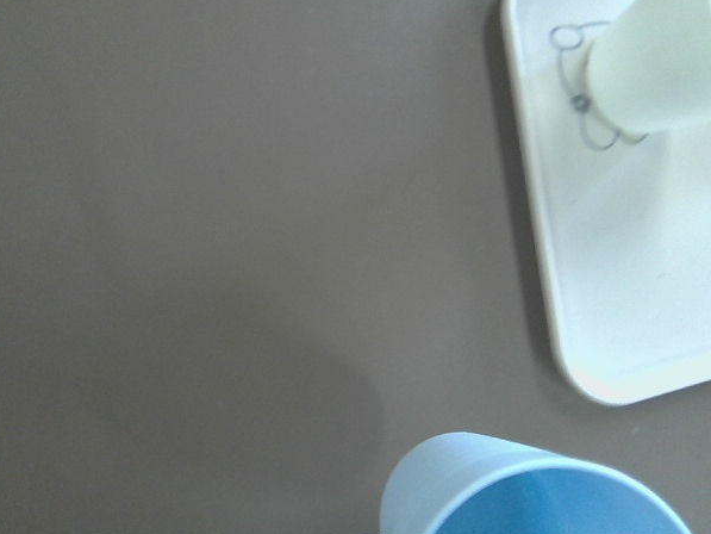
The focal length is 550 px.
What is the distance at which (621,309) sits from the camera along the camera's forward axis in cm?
28.7

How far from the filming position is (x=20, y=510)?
22.2 cm

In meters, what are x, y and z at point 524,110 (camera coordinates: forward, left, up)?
(0.275, -0.083, 0.077)

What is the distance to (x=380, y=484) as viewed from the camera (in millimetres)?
256

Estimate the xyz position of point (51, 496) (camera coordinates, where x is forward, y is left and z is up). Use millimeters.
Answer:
(225, 125, -95)

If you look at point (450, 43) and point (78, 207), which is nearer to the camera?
point (78, 207)

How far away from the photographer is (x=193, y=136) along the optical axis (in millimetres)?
244

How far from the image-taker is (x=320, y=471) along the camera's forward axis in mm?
250

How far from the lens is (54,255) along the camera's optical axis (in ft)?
0.751

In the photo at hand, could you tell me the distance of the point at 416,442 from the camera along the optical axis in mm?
261

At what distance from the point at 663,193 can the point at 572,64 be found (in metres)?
0.084

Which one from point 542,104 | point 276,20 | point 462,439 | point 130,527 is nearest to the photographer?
point 462,439

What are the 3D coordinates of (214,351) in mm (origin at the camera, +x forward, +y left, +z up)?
(242, 62, -37)

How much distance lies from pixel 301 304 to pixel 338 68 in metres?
0.112

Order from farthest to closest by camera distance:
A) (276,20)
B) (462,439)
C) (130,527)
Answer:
1. (276,20)
2. (130,527)
3. (462,439)

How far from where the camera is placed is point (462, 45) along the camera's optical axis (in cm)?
27.4

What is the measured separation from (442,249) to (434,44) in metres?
0.100

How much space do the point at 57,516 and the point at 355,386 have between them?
0.135m

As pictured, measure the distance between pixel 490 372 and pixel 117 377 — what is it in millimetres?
171

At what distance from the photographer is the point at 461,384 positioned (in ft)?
0.876

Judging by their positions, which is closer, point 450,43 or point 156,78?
point 156,78

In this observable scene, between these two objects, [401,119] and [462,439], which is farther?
[401,119]
